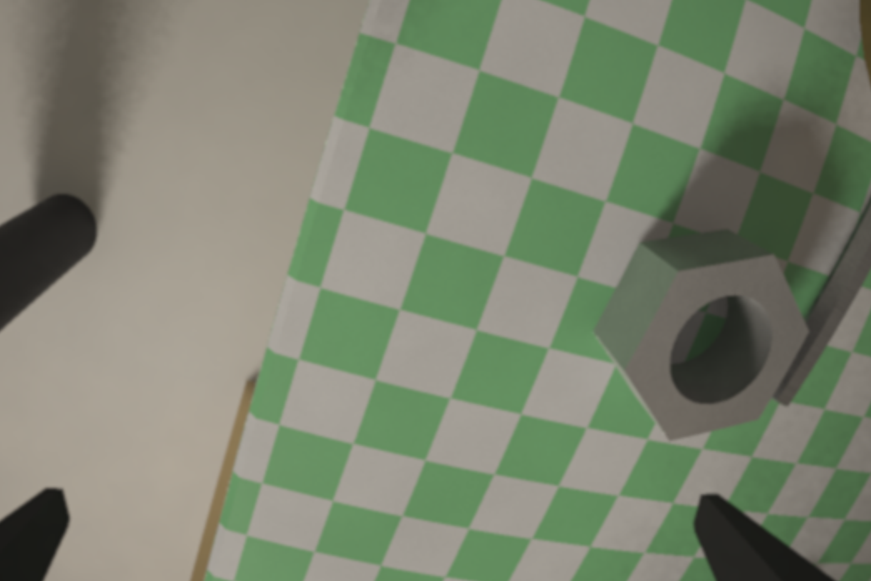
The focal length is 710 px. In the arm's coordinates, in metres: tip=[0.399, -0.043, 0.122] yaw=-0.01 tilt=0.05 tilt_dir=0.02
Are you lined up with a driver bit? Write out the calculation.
Driver bit: pixel (843, 284)
Spot straight below the gripper: (372, 383)
Offset right in the picture ≈ 0.112 m
Offset up in the picture ≈ 0.022 m
Picture right, in the arm's axes = (cos(yaw), sin(yaw)) = (cos(-0.01), sin(-0.01)) = (1.000, -0.010)
Picture up, in the arm's axes = (-sin(yaw), cos(yaw)) = (0.010, 1.000)
Move = offset right × picture right + offset up × picture up = 0.112 × (1.000, -0.010) + 0.022 × (0.010, 1.000) = (0.112, 0.021) m
New position = tip + move = (0.399, -0.043) + (0.112, 0.021) = (0.511, -0.022) m
Length of the move = √(0.112² + 0.021²) = 0.114 m
Lined up (within 0.02 m)? 0.114 ≥ 0.02, so no
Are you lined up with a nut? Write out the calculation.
Nut: pixel (735, 353)
Spot straight below the gripper: (372, 383)
Offset right in the picture ≈ 0.081 m
Offset up in the picture ≈ 0.008 m
Picture right, in the arm's axes = (cos(yaw), sin(yaw)) = (cos(-0.01), sin(-0.01)) = (1.000, -0.010)
Picture up, in the arm's axes = (-sin(yaw), cos(yaw)) = (0.010, 1.000)
Move = offset right × picture right + offset up × picture up = 0.081 × (1.000, -0.010) + 0.008 × (0.010, 1.000) = (0.081, 0.007) m
New position = tip + move = (0.399, -0.043) + (0.081, 0.007) = (0.480, -0.036) m
Length of the move = √(0.081² + 0.007²) = 0.081 m
Lined up (within 0.02 m)? 0.081 ≥ 0.02, so no
